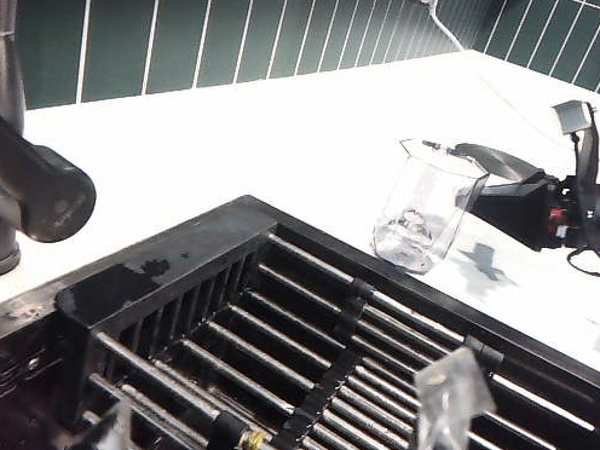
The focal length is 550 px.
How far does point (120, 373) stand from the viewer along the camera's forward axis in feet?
1.131

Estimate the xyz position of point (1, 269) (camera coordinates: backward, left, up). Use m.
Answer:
(-0.338, 0.179, -0.026)

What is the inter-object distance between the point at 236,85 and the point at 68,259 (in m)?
0.356

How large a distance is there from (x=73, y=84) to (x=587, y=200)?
1.430ft

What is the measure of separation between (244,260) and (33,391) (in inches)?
7.42

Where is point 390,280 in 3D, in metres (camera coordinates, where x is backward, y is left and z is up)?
(-0.456, -0.075, -0.046)

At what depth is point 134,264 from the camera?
376mm

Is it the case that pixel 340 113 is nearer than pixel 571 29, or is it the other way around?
pixel 340 113

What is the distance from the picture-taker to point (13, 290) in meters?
0.331

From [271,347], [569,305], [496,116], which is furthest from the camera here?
[496,116]

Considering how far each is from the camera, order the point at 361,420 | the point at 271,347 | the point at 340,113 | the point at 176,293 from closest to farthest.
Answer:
the point at 176,293 → the point at 361,420 → the point at 271,347 → the point at 340,113

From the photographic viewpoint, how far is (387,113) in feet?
3.236

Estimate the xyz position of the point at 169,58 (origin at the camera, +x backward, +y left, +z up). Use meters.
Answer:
(-0.537, 0.126, 0.162)

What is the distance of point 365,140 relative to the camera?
80.2 cm

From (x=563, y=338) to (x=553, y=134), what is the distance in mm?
849

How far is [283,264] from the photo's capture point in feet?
1.600

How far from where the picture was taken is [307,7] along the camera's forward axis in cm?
73.0

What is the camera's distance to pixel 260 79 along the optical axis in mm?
706

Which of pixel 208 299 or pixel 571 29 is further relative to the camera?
pixel 571 29

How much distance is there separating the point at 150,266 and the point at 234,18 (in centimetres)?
33.7

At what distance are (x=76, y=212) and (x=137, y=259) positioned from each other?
0.307 feet

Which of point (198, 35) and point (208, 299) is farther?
point (198, 35)

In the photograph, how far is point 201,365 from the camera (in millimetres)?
422
